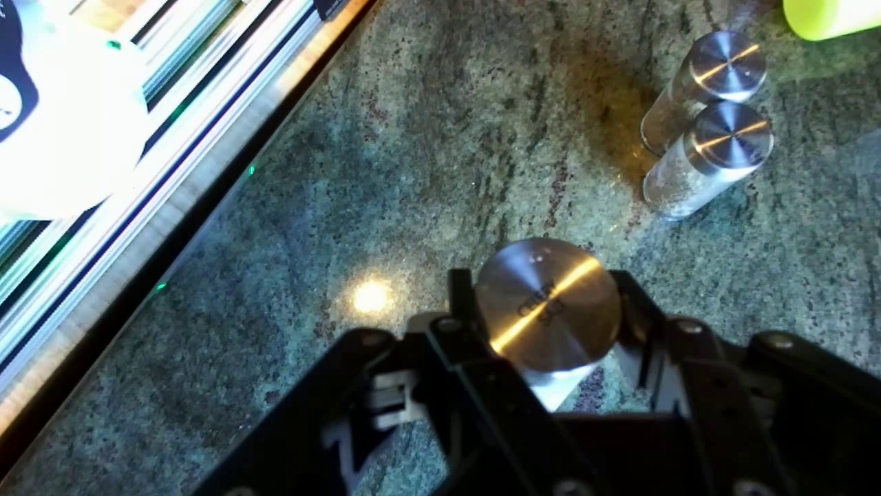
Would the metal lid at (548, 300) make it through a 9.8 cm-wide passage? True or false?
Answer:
true
